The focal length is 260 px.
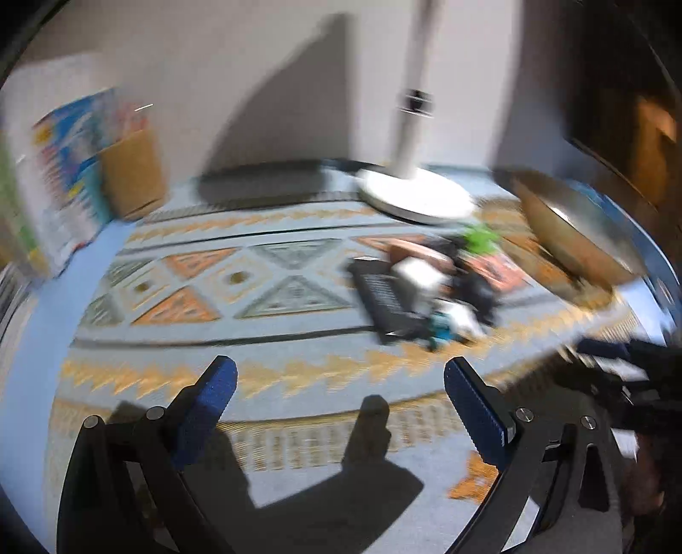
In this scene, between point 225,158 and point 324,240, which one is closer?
point 324,240

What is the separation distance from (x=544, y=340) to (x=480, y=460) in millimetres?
128

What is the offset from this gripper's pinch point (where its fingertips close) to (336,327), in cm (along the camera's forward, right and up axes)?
(5.2, -0.1, 0.4)

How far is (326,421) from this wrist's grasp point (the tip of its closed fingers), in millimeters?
44

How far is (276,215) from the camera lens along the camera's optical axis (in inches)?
11.21

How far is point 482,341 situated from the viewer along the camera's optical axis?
176 millimetres

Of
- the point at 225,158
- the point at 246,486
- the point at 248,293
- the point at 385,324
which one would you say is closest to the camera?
the point at 246,486

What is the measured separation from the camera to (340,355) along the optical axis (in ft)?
0.55

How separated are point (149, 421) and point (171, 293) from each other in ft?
0.54

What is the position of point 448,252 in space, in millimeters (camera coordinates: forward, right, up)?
(219, 99, 29)

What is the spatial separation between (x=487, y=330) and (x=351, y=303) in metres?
0.11

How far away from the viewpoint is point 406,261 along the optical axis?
20.3 cm

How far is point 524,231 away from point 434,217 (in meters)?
0.17

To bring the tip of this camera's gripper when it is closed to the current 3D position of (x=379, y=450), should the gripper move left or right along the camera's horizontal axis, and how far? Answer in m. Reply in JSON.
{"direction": "right", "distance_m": 0.023}

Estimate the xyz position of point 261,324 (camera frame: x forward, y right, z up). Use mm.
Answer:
(180, -55, -29)

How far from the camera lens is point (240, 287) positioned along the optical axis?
20.5 centimetres

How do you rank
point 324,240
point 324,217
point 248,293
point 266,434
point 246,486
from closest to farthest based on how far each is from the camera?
point 246,486 < point 266,434 < point 248,293 < point 324,240 < point 324,217

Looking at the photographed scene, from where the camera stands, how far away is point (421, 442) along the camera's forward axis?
0.413 ft

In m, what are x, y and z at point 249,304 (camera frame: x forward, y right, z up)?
(0.193, -0.067, -0.015)

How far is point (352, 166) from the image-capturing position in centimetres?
38.8

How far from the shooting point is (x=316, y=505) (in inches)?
3.89

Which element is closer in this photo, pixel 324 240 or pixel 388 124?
pixel 324 240

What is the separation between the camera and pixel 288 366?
0.520ft

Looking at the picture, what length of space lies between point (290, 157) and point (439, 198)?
23.1 cm

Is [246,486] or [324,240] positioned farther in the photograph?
[324,240]

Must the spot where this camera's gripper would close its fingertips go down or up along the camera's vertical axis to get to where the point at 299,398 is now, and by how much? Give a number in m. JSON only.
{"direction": "down", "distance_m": 0.033}

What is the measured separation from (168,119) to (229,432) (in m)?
0.41
